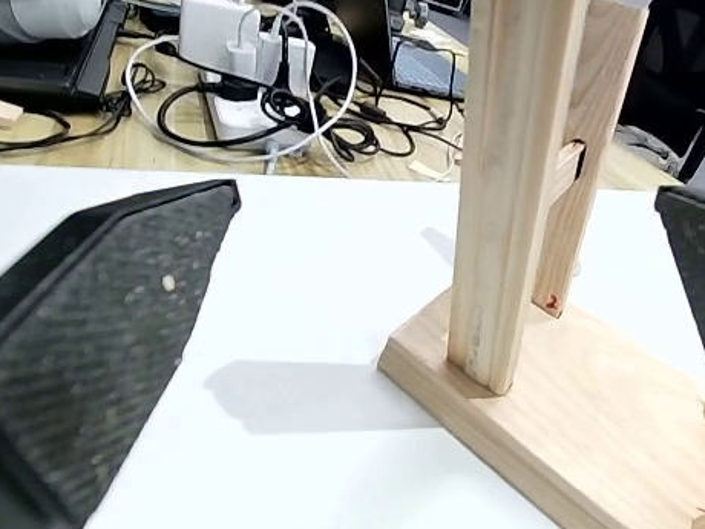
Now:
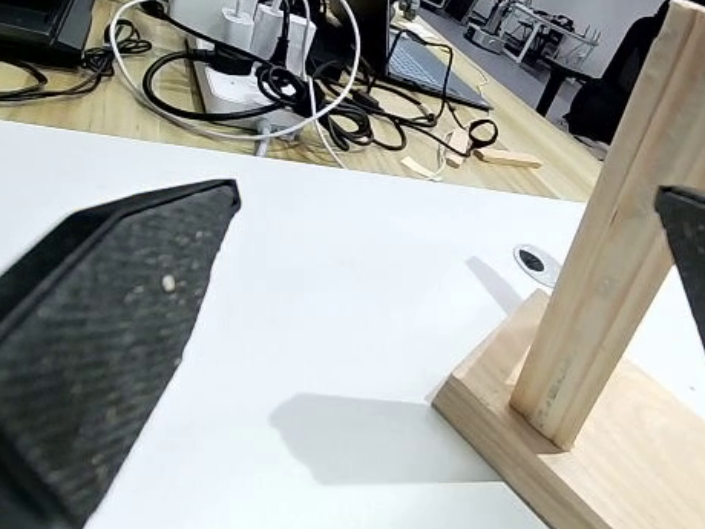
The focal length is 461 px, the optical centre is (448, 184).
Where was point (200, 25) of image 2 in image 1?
[207, 59]
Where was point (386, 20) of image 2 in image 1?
[390, 32]
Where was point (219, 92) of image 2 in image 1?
[228, 119]
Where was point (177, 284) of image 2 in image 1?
on the gripper
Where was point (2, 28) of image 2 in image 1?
[26, 83]
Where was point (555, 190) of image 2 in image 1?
hidden
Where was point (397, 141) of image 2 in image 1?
[405, 147]
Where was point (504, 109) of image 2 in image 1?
hidden
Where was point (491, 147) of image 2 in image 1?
hidden
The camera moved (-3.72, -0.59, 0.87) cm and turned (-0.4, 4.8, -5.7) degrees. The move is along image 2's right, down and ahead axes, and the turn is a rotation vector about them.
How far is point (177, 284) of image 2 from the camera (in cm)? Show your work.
In image 1: it moves with the camera, so can't triangulate
Depth by eye: about 7.4 cm
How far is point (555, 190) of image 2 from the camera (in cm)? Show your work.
In image 1: hidden, so can't triangulate
Depth by eye: about 71.6 cm
